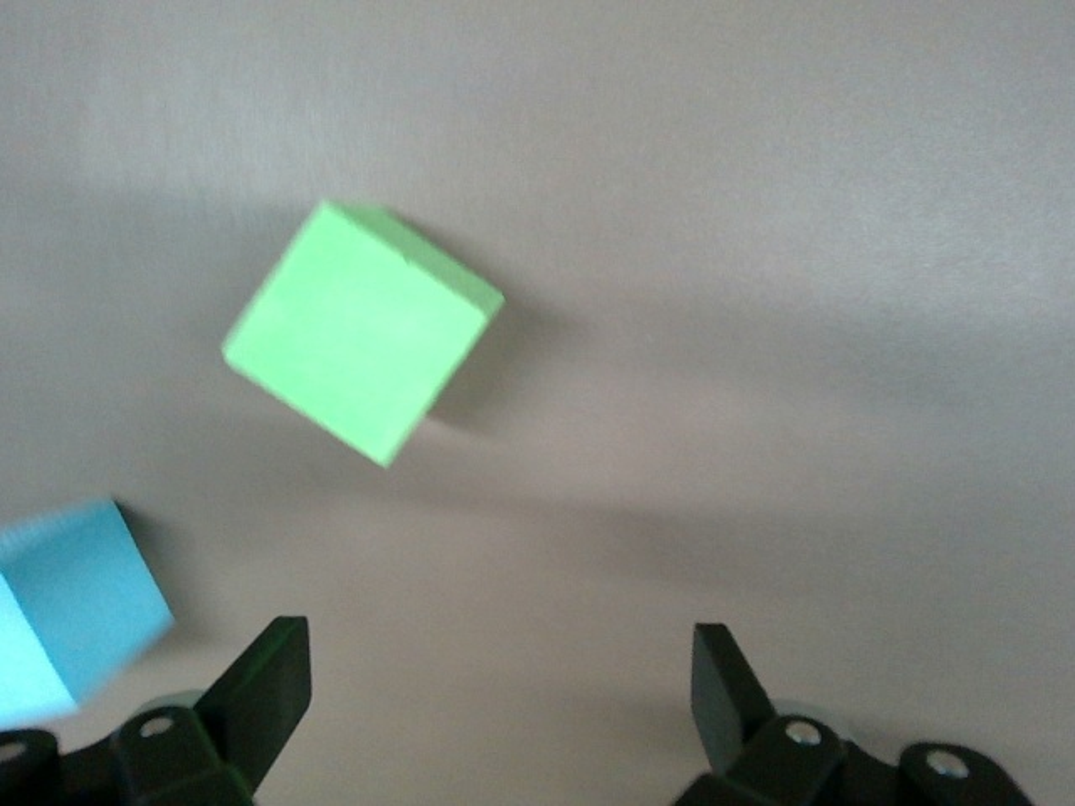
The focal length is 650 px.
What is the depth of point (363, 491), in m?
0.276
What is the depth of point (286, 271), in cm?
19.3
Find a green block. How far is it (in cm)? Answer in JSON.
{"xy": [363, 319], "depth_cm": 19.6}
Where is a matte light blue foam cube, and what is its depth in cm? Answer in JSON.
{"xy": [84, 608], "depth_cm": 25.1}
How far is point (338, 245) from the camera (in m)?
0.191
